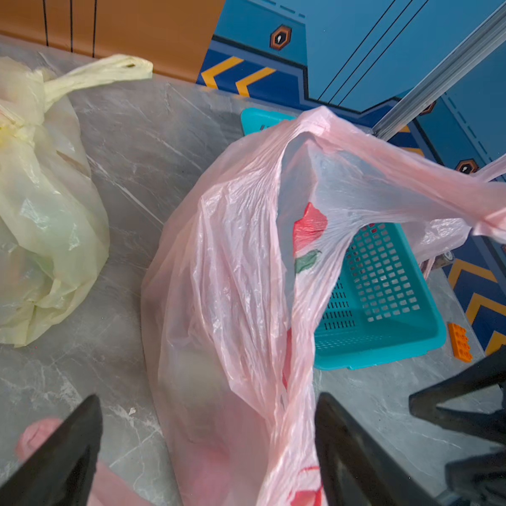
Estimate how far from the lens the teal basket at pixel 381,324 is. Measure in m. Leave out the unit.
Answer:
0.450
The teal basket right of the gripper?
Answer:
Yes
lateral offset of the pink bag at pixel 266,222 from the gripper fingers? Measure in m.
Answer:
right 0.035
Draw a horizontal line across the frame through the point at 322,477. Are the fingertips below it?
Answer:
No
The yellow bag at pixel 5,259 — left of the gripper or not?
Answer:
Yes
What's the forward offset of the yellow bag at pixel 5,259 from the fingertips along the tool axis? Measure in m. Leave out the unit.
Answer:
0.139
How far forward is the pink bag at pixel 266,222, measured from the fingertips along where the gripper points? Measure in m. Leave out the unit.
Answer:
0.107
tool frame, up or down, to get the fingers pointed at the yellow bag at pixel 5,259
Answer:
down
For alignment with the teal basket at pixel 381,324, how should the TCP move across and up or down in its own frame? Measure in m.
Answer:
right 0.270 and down 0.215
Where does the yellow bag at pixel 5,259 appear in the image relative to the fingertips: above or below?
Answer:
Above
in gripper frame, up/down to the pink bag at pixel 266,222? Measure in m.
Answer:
up 0.020
